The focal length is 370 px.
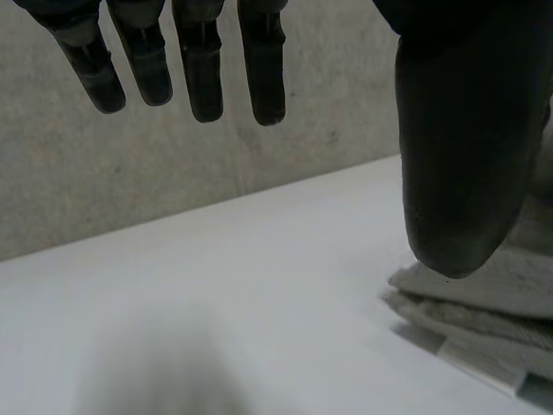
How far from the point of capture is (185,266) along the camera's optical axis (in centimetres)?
42.4

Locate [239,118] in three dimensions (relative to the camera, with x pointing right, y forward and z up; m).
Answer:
(-0.067, 0.684, 0.164)

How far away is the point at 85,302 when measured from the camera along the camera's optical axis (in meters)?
0.363

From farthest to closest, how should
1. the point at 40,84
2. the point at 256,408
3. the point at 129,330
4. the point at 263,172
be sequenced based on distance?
the point at 263,172
the point at 40,84
the point at 129,330
the point at 256,408

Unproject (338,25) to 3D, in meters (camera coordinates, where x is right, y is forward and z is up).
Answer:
(0.121, 0.726, 0.355)

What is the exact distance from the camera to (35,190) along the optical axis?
0.572m

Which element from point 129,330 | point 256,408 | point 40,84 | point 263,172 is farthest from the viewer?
point 263,172

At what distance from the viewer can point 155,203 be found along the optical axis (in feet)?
2.140

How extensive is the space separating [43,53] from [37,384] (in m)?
0.489

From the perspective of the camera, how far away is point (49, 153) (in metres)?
0.570

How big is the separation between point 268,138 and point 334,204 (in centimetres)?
22.3

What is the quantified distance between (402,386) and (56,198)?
0.579m

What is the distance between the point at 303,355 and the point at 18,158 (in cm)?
54.2

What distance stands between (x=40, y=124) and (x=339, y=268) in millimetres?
501

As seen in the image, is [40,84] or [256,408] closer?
[256,408]

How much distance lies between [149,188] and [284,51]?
35.2 cm

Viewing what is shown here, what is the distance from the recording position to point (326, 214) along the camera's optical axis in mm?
527

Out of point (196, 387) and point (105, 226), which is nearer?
point (196, 387)

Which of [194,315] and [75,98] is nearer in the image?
[194,315]

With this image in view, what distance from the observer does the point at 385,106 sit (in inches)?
31.99

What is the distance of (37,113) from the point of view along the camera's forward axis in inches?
21.78

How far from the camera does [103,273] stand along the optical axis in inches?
16.97

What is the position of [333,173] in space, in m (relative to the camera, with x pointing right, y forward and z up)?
(0.116, 0.770, 0.070)
